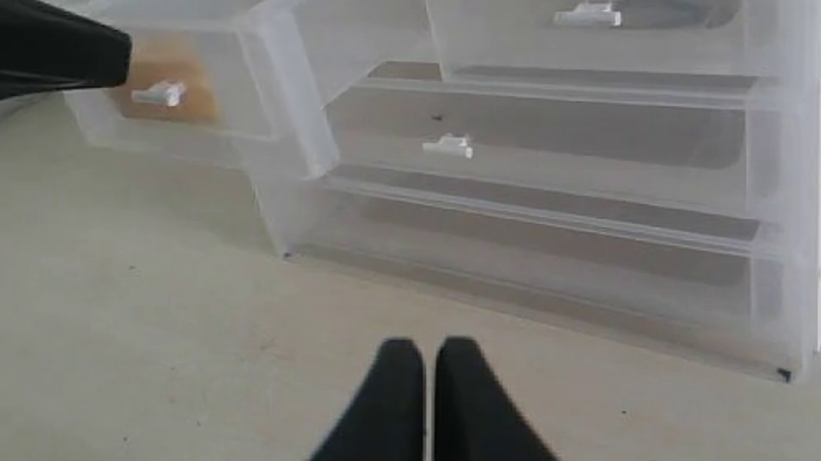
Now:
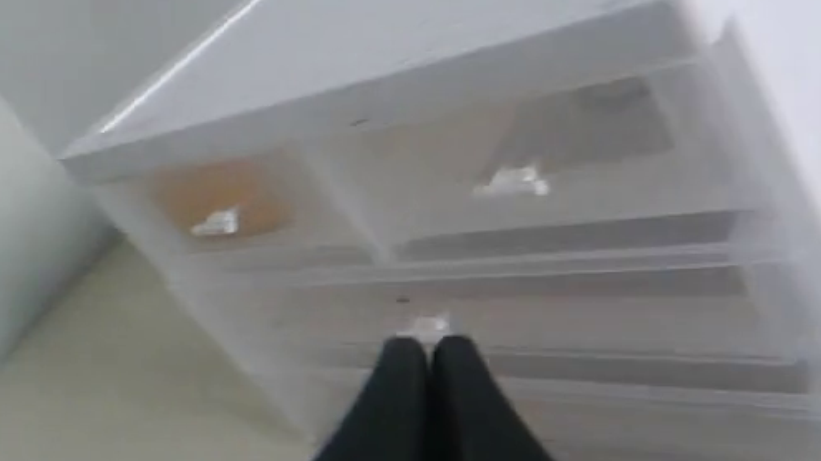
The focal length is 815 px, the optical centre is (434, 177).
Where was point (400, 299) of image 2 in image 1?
[440, 120]
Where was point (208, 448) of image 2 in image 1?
[176, 244]
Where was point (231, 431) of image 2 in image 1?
[201, 236]
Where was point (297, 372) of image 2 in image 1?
[303, 180]
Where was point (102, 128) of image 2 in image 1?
out of view
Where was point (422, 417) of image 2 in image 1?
on the gripper
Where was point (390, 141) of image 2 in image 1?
out of view
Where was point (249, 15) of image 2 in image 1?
out of view
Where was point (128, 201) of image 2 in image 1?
out of view
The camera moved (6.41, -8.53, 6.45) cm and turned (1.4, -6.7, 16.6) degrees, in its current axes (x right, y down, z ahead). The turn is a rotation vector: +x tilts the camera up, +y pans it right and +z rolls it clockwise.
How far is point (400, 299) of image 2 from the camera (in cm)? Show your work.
In image 1: (440, 120)
Lens distortion: small
With the camera's turn undone = (440, 120) rotated by (-1.4, 6.7, -16.6) degrees = (521, 126)
Disparity in y = 126 - 299 = -173 px
Pixels from centre = 126 - 177 = -51 px
Depth = (focal length * move down - pixels from centre * move ahead) / disparity = (815 * (-8.53) - (-51) * 6.45) / (-173) = (-6951.95 - (-328.95)) / (-173) = -6623 / (-173) = 38.3 cm
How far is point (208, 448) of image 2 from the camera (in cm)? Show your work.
In image 1: (176, 244)
Lens distortion: small
With the camera's turn undone = (176, 244) rotated by (-1.4, 6.7, -16.6) degrees = (307, 317)
Disparity in y = 317 - 448 = -131 px
Pixels from centre = 317 - 177 = 140 px
Depth = (focal length * move down - pixels from centre * move ahead) / disparity = (815 * (-8.53) - 140 * 6.45) / (-131) = (-6951.95 - 903) / (-131) = -7854.95 / (-131) = 60.0 cm
